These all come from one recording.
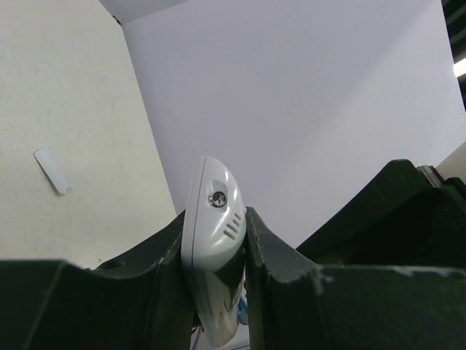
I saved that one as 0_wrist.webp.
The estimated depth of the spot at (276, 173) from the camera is 83.0 cm.
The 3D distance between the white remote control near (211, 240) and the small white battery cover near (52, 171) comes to 34.4 cm.
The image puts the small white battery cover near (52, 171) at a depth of 35.5 cm.
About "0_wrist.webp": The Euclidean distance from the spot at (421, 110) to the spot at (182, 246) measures 92.2 cm.
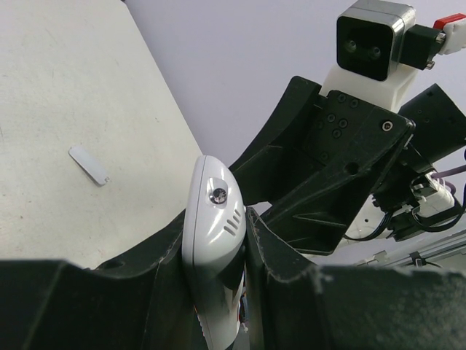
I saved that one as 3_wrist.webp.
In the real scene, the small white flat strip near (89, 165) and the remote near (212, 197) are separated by 34.6 cm, point to point.
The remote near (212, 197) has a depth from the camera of 9.5 cm.
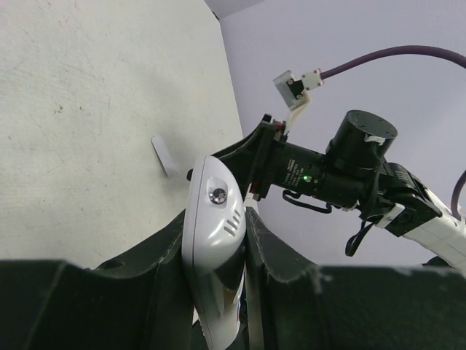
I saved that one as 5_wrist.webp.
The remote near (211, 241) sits 8.9 cm from the camera.
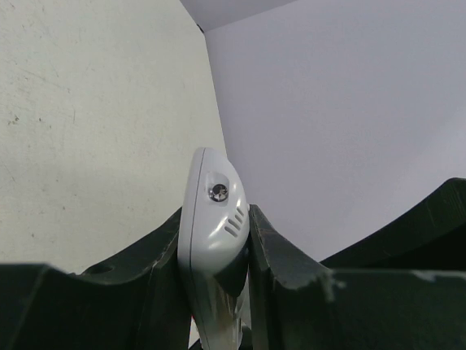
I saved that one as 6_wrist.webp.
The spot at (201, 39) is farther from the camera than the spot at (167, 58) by 26.9 cm.
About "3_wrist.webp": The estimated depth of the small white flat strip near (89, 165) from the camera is 38.5 cm.
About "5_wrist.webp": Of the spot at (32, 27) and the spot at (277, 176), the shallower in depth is the spot at (32, 27).
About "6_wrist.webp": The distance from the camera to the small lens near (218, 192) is 9.7 cm.
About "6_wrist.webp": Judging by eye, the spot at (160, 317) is 7.4 cm from the camera.
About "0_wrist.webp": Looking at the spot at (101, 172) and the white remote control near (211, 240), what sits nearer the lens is the white remote control near (211, 240).
